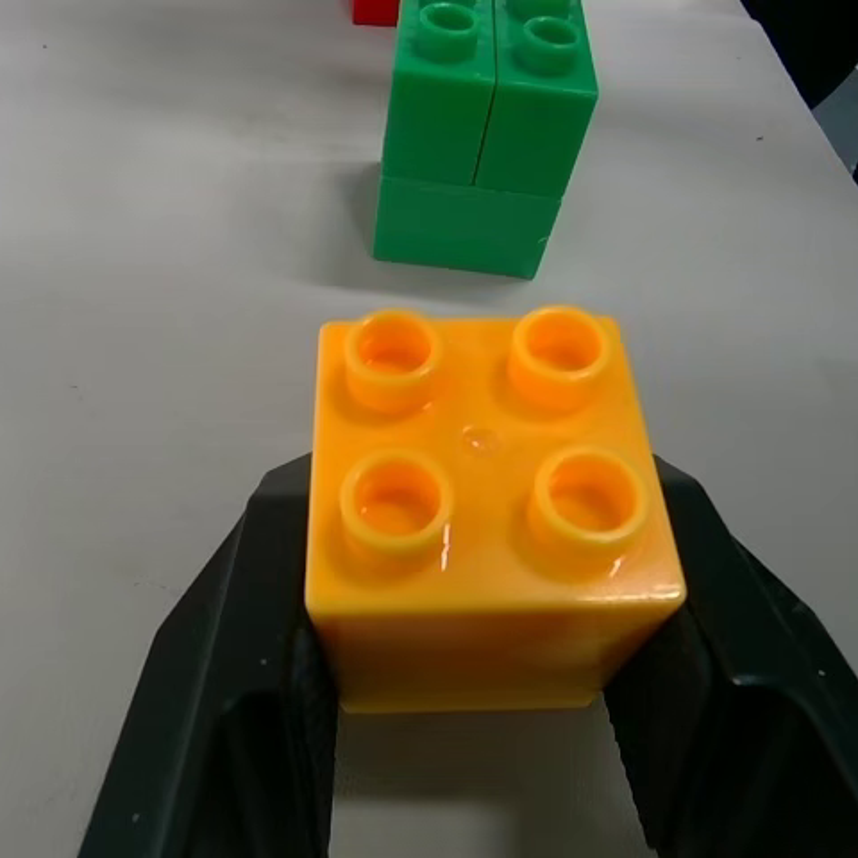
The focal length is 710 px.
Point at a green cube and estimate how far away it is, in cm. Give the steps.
Location: (547, 84)
Endpoints: (495, 91), (596, 102)
Apparent size = sqrt((596 - 495)**2 + (102 - 91)**2) = 102 px
Physical size ~ 1.5 cm
Distance = focal length * physical size / apparent size = 710 * 1.5 / 102 = 10.4 cm
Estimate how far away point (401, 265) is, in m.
0.13
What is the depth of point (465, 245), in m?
0.13
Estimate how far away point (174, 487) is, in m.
0.10
